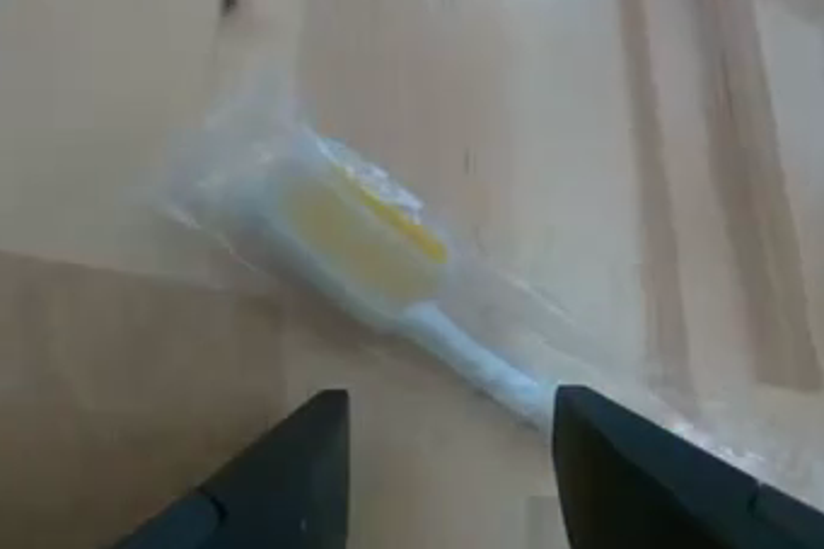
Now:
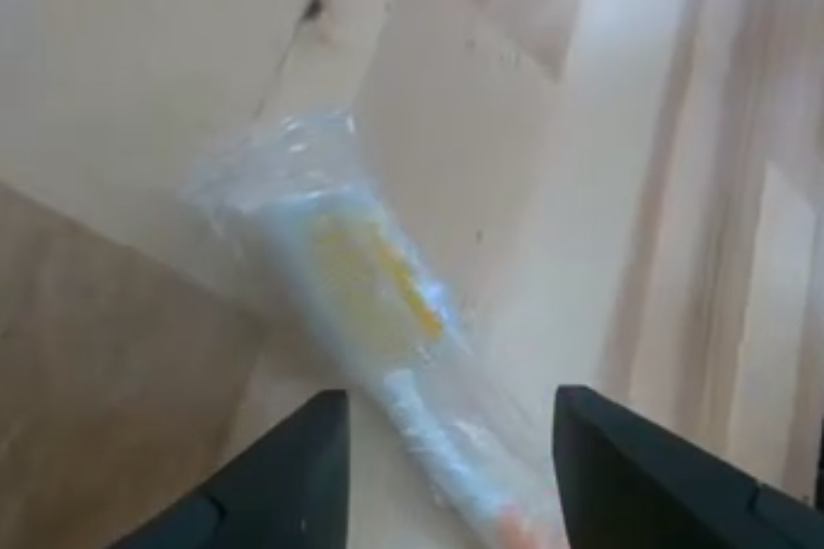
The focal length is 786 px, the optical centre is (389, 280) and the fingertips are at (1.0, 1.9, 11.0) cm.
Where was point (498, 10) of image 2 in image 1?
out of view
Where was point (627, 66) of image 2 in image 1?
out of view
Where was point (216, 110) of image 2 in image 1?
[162, 117]
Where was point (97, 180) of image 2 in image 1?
[72, 217]
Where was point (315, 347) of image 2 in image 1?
[329, 306]
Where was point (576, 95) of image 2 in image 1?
[524, 8]
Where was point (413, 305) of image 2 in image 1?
[408, 234]
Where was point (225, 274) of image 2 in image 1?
[219, 265]
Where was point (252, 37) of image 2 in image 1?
[178, 42]
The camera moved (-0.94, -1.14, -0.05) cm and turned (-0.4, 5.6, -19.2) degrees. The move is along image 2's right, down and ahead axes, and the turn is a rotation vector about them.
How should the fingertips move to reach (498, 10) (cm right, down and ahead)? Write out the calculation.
Match in image 1: out of view, so can't triangulate
Depth ~ 15.2 cm
Right of the camera = (x - centre x) * depth / focal length = (498 - 389) * 15.2 / 786 = 2.1 cm
Down from the camera = (y - centre y) * depth / focal length = (10 - 280) * 15.2 / 786 = -5.2 cm
Offset = (right, down, depth) - fingertips = (2.1, -5.2, 15.2) - (1.0, 1.9, 11.0) = (1.1, -7.1, 4.2) cm
Between the fingers? no
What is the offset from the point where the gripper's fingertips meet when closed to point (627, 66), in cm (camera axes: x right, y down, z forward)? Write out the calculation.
Match in image 1: out of view, so can't triangulate
Depth ~ 17.9 cm
Right of the camera = (x - centre x) * depth / focal length = (627 - 389) * 17.9 / 786 = 5.4 cm
Down from the camera = (y - centre y) * depth / focal length = (66 - 280) * 17.9 / 786 = -4.9 cm
Offset = (right, down, depth) - fingertips = (5.4, -4.9, 17.9) - (1.0, 1.9, 11.0) = (4.4, -6.8, 6.9) cm
Between the fingers? no
